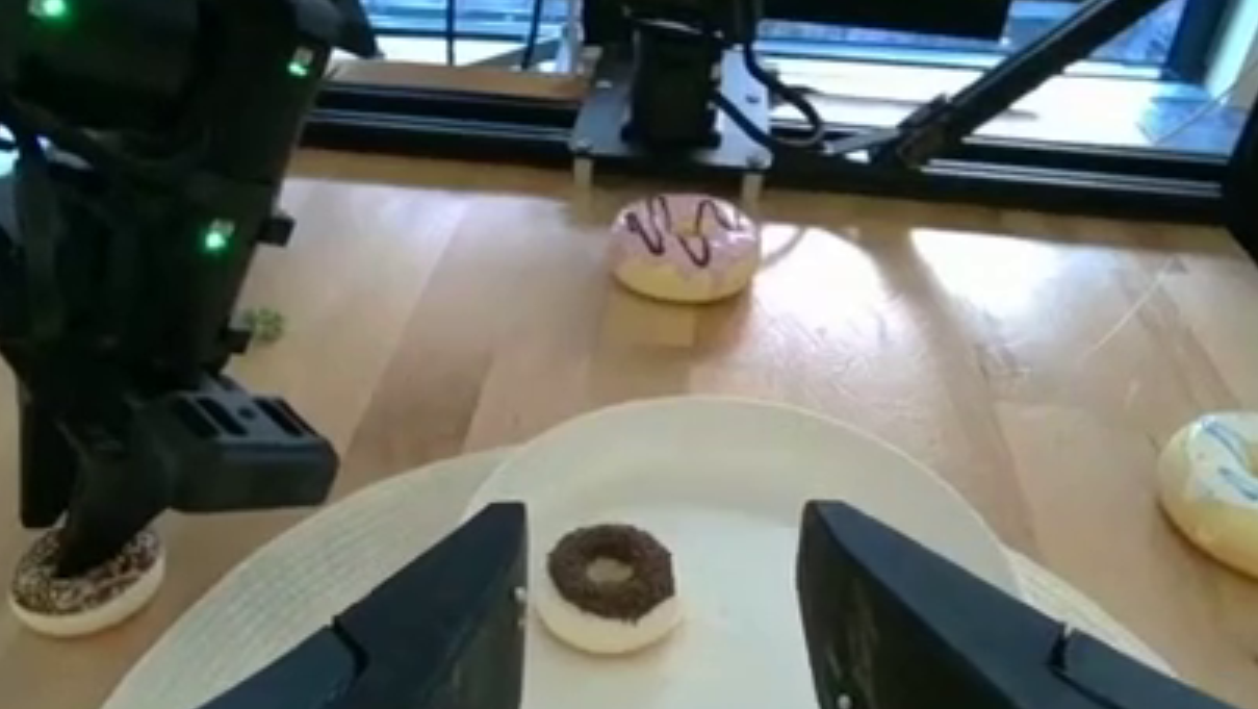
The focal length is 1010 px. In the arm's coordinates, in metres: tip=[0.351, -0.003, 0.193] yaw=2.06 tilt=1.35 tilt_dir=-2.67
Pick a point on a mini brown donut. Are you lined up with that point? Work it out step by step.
Mini brown donut: pixel (610, 582)
Spot straight below the gripper: below the image
Gap right in the image ≈ 0.008 m
Gap up in the image ≈ 0.168 m
Image right, in the arm's axes = (cos(yaw), sin(yaw)) = (cos(2.06), sin(2.06)) = (-0.470, 0.883)
Image up, in the arm's axes = (-sin(yaw), cos(yaw)) = (-0.883, -0.470)
Move = gap right × image right + gap up × image up = 0.008 × (-0.470, 0.883) + 0.168 × (-0.883, -0.470) = (-0.152, -0.072) m
New position = tip + move = (0.351, -0.003) + (-0.152, -0.072) = (0.199, -0.075) m
Length of the move = √((-0.152)² + (-0.072)²) = 0.168 m
Lined up (within 0.02 m)? 0.168 ≥ 0.02, so no
